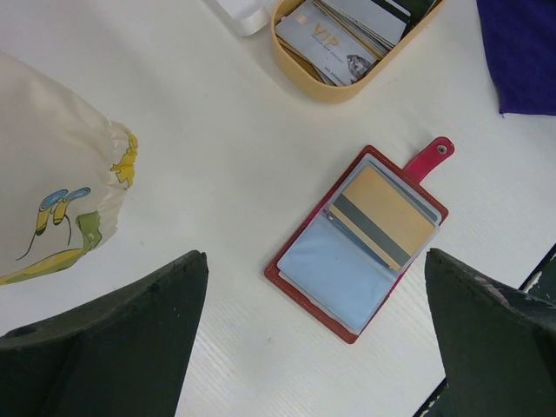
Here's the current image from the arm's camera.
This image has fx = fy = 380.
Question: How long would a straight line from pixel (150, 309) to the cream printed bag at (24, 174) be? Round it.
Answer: 8 centimeters

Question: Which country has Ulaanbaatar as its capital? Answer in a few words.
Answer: Mongolia

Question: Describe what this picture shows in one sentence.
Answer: A gripper's two dark fingers reach over a white table holding an open red card holder, a yellowish container of cards, a cream printed fabric item and a piece of dark blue cloth.

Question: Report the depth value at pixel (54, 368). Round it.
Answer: 7 centimeters

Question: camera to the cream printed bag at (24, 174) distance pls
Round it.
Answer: 15 centimeters

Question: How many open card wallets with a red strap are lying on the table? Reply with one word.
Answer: One

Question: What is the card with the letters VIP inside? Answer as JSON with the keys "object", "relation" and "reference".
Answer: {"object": "VIP card", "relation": "in", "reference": "yellowish container"}

